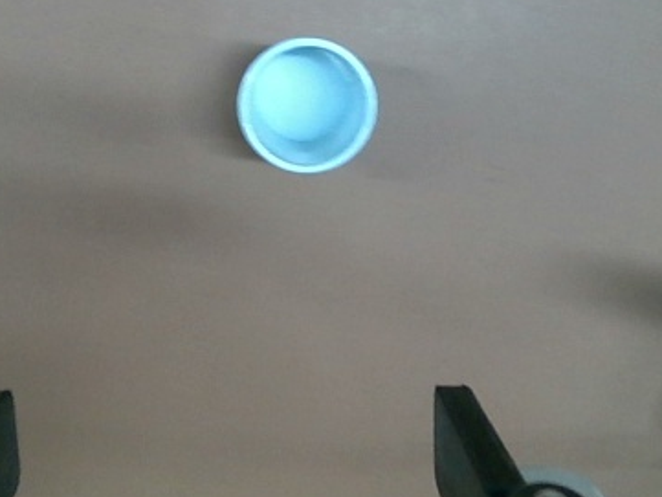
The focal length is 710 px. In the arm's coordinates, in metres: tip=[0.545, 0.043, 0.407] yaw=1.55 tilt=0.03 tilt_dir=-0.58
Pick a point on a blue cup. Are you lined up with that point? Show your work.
Blue cup: pixel (307, 103)
Where the gripper would land: (261, 148)
Offset right in the picture: about 0.036 m
Offset up in the picture: about 0.037 m
Picture right, in the arm's axes = (cos(yaw), sin(yaw)) = (cos(1.55), sin(1.55)) = (0.021, 1.000)
Picture up, in the arm's axes = (-sin(yaw), cos(yaw)) = (-1.000, 0.021)
Move = offset right * picture right + offset up * picture up = 0.036 * (0.021, 1.000) + 0.037 * (-1.000, 0.021) = (-0.036, 0.037) m
New position = tip + move = (0.545, 0.043) + (-0.036, 0.037) = (0.509, 0.080) m
Distance to move = sqrt((-0.036)^2 + 0.037^2) = 0.052 m
Lined up (within 0.02 m)? 0.052 >= 0.02, so no
